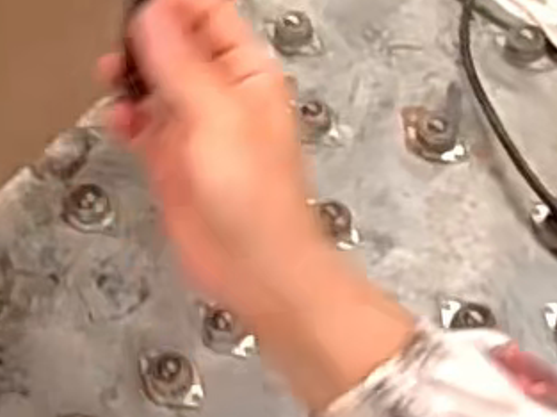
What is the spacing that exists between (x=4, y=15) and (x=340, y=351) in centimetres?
25.0

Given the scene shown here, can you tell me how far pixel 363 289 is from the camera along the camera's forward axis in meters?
0.409

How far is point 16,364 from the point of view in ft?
2.143

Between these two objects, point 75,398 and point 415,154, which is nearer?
point 75,398

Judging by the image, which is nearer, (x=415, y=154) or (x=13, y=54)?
(x=13, y=54)

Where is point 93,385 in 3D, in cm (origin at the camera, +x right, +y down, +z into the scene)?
(-11.0, 10.6, 64.7)

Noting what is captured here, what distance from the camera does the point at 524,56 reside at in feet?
2.525

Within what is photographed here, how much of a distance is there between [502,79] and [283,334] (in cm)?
42.2

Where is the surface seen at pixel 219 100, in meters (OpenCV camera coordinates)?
(-0.022, -0.040, 0.407)

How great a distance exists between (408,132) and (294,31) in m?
0.115

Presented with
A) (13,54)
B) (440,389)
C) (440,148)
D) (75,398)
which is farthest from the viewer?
(440,148)

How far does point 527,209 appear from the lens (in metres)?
0.705

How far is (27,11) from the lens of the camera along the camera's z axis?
0.547 meters

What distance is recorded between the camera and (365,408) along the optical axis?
0.405 m

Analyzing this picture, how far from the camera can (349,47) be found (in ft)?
2.566

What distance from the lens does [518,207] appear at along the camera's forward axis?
0.709 metres

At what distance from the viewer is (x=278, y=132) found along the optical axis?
0.410 m

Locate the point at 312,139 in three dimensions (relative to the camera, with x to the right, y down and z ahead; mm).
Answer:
(23, -46, 736)

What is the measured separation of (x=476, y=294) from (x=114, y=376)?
0.227m

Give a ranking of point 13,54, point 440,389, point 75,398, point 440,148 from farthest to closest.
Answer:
point 440,148 > point 75,398 > point 13,54 > point 440,389

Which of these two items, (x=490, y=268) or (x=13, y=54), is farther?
(x=490, y=268)

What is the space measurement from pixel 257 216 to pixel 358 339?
0.196 feet

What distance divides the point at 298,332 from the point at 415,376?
4.7 cm
